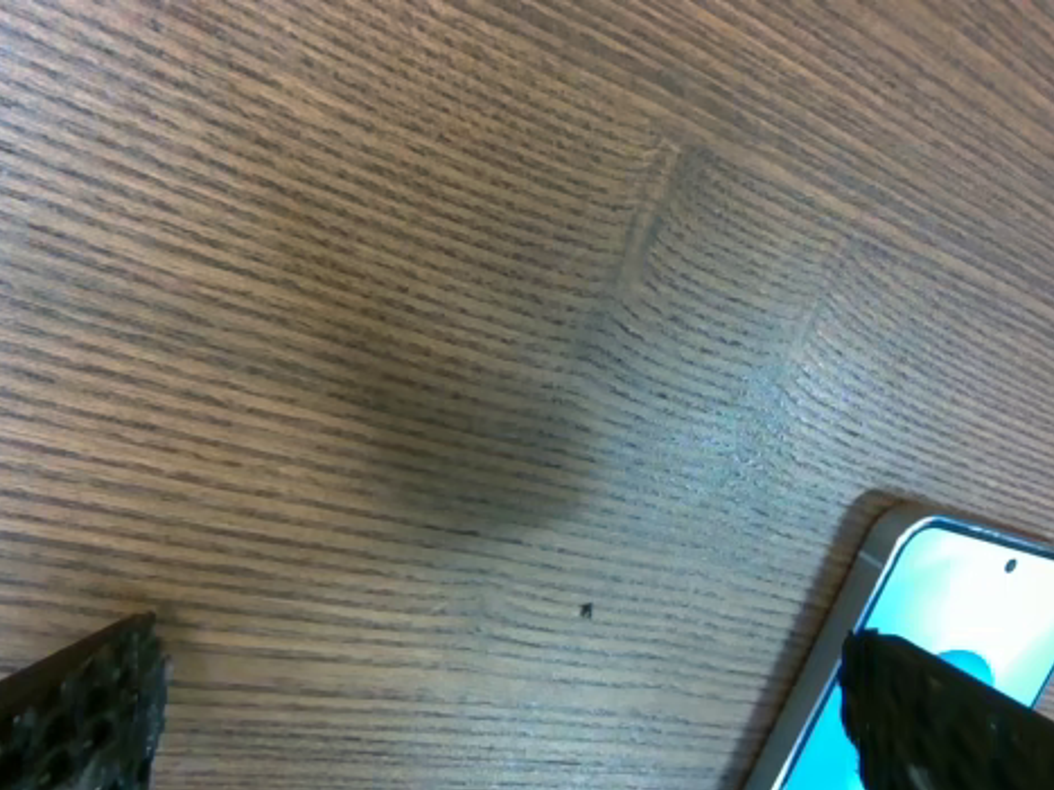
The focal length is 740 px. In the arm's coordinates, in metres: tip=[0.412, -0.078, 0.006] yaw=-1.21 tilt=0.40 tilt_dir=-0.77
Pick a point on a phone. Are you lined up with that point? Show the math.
Phone: pixel (955, 585)
Going straight down, the gripper lands at: (464, 589)
Offset right in the picture ≈ 0.101 m
Offset up in the picture ≈ -0.015 m
Picture right, in the arm's axes = (cos(yaw), sin(yaw)) = (cos(-1.21), sin(-1.21)) = (0.353, -0.936)
Picture up, in the arm's axes = (-sin(yaw), cos(yaw)) = (0.936, 0.353)
Move = offset right × picture right + offset up × picture up = 0.101 × (0.353, -0.936) + (-0.015) × (0.936, 0.353) = (0.022, -0.100) m
New position = tip + move = (0.412, -0.078) + (0.022, -0.100) = (0.434, -0.178) m
Distance to move = √(0.022² + (-0.100)²) = 0.102 m
Lined up (within 0.02 m)? 0.102 ≥ 0.02, so no
